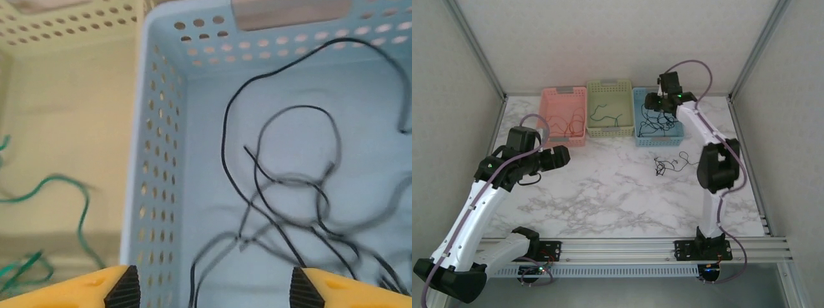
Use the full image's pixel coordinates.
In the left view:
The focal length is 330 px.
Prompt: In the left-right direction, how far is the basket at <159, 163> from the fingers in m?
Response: Best guess: 0.041 m to the left.

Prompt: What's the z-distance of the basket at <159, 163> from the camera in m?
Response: It's 0.242 m away.

